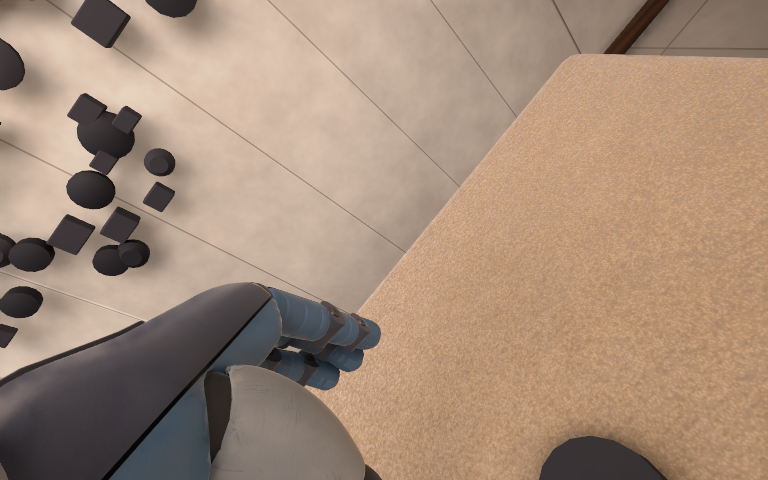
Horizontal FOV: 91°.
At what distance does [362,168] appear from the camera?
3.798ft

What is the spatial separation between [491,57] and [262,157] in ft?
2.470

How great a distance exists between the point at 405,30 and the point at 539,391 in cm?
100.7

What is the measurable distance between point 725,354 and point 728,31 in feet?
4.443

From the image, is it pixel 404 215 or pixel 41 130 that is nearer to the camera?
pixel 41 130

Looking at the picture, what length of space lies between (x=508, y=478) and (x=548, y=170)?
295mm

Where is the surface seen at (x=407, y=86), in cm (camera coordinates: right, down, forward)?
(6.8, -44.5, 110.3)

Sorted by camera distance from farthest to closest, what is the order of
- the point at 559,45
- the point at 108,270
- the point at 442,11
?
the point at 559,45
the point at 442,11
the point at 108,270

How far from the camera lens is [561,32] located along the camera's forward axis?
122.5 centimetres

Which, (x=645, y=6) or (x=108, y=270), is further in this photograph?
(x=645, y=6)

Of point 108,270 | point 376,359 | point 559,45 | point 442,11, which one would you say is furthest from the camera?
point 559,45

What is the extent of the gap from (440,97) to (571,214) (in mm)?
893

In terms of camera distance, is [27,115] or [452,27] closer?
[27,115]

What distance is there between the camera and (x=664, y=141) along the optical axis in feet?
1.101

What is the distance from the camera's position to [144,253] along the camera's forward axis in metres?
0.935

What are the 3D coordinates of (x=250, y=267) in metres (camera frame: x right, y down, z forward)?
(-0.405, 0.083, 1.153)

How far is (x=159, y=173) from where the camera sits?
0.869 m

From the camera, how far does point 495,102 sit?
124.0 centimetres

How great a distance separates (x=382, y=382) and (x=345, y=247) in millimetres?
846

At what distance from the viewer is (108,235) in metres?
0.886

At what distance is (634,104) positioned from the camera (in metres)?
0.375

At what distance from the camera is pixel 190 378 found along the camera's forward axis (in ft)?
0.223

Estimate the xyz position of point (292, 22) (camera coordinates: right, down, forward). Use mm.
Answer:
(-222, -529, 924)
